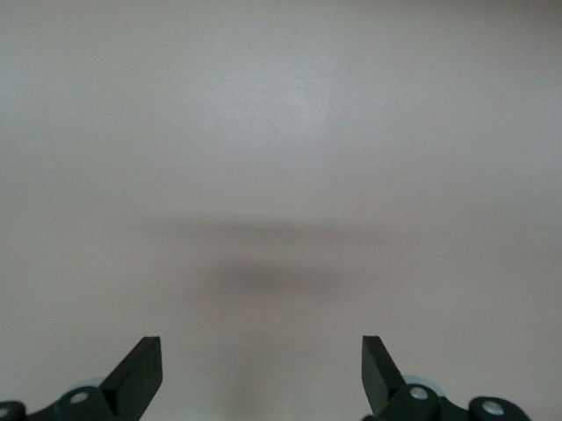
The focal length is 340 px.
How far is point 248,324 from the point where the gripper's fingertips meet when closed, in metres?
0.469

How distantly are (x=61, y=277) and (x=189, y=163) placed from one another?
0.308 metres

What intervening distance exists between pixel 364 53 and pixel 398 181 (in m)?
0.208

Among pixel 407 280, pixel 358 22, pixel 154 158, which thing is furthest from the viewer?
pixel 407 280

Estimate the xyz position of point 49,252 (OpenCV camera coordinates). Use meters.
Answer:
(-0.408, 0.066, 0.587)

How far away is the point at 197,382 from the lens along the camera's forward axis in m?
0.630

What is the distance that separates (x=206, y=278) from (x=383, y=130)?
389 mm

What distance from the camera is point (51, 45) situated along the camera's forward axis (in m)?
0.521

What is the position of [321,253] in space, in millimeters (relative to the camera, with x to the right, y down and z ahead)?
(66, 67, 591)

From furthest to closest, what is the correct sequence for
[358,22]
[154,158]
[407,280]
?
[407,280]
[154,158]
[358,22]

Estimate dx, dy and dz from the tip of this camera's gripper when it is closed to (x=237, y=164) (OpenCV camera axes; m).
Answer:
(-0.066, -0.144, 0.397)

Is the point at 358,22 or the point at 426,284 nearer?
the point at 358,22

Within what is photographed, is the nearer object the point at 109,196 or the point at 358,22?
the point at 358,22

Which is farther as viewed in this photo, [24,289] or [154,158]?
[24,289]

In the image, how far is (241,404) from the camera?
25.19 inches

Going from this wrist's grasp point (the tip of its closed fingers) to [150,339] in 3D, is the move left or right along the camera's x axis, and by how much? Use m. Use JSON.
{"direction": "left", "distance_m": 0.047}

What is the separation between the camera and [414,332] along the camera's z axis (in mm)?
615

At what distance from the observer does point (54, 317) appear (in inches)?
23.98

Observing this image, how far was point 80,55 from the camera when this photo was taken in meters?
0.524

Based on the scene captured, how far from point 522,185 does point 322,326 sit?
0.415 meters

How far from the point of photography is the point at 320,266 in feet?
1.948

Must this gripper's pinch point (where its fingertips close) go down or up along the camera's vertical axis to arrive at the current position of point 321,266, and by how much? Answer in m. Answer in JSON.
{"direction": "down", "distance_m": 0.028}

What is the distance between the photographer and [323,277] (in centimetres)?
59.7

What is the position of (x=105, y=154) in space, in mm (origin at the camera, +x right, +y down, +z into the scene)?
(-292, -98, 555)

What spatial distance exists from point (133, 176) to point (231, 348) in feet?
1.141

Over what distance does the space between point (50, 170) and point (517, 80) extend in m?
0.767

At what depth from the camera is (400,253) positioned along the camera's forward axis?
0.588m
